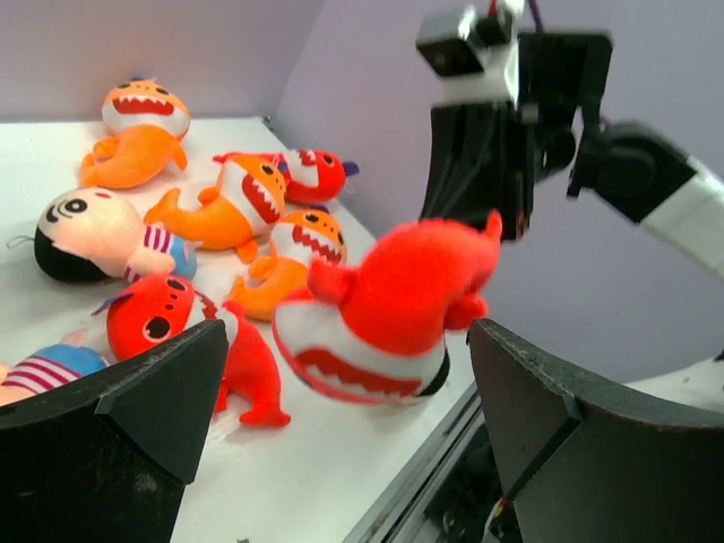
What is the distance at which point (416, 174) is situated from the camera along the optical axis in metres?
0.845

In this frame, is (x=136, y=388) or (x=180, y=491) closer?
(x=136, y=388)

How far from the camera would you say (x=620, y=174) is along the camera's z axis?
13.12 inches

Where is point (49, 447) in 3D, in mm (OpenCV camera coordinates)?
(-48, 26, 67)

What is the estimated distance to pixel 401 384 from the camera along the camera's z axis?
0.941ft

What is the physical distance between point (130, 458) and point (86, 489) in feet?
0.047

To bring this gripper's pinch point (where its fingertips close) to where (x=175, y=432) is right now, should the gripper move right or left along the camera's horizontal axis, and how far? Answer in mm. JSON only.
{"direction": "left", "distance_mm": 42}

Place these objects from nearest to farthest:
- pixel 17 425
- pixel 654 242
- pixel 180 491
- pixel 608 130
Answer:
pixel 17 425 → pixel 180 491 → pixel 608 130 → pixel 654 242

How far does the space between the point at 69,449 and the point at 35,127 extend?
0.730m

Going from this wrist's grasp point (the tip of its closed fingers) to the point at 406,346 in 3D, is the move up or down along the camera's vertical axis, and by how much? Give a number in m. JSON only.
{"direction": "down", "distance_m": 0.025}

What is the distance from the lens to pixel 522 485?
0.103 meters

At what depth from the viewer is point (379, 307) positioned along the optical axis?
0.833ft

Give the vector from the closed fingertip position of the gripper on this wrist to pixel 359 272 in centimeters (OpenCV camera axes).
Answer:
(0.2, -2.0, 11.4)

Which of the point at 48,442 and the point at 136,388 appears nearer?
the point at 48,442

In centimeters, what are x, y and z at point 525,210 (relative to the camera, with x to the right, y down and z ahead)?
(11.6, -4.8, 32.0)

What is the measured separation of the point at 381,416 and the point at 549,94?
43.6 cm

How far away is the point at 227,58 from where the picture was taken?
0.788 metres

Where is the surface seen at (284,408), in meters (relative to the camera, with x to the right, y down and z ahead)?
(-0.097, 0.158, 0.532)

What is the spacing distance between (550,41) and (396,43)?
1.779 ft

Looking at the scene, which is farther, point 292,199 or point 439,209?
point 292,199

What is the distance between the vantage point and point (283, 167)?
73.5cm

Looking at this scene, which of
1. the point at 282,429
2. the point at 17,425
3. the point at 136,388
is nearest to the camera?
the point at 17,425

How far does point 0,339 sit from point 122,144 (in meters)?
0.316

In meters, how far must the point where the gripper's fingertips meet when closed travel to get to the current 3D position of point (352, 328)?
0.117

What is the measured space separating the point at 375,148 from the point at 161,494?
83.8cm

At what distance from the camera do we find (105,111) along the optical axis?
2.125 ft

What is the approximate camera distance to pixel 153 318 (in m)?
0.412
